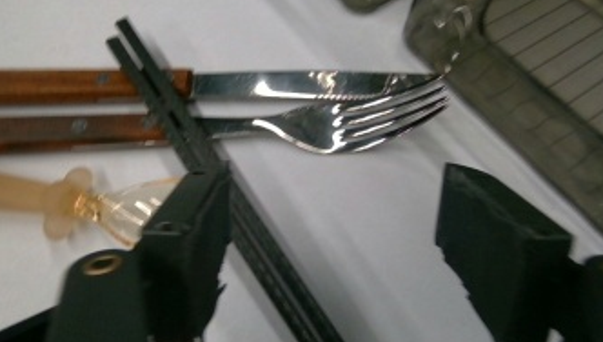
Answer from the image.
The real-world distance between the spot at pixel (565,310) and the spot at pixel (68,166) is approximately 163 millimeters.
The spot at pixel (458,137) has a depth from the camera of 159 millimeters.
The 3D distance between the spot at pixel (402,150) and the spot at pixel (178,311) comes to 111 millimeters.
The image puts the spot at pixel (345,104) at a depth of 161 millimeters.
